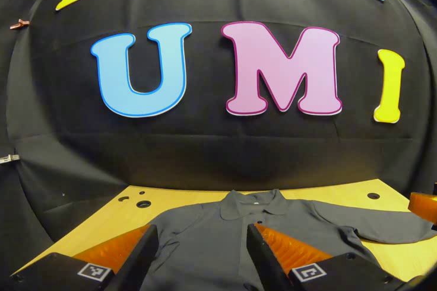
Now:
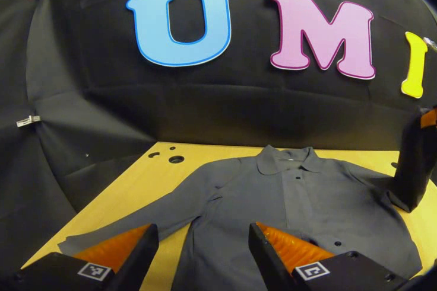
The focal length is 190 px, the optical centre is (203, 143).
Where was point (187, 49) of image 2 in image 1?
[145, 99]
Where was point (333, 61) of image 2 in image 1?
[294, 100]
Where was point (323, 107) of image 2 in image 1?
[287, 148]
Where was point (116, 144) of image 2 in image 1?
[90, 186]
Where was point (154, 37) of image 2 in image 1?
[115, 86]
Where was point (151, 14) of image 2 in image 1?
[112, 61]
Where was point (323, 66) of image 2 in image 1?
[283, 107]
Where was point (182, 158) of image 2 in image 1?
[149, 203]
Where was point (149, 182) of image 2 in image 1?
[115, 227]
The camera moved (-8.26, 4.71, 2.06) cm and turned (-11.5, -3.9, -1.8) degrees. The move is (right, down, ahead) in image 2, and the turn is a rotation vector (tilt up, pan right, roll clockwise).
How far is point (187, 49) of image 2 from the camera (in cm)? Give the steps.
In image 1: (145, 99)
Lens distortion: too large to triangulate
Depth: about 48.9 cm
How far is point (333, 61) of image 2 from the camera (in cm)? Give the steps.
In image 1: (294, 100)
Lens distortion: too large to triangulate
Depth: about 40.8 cm
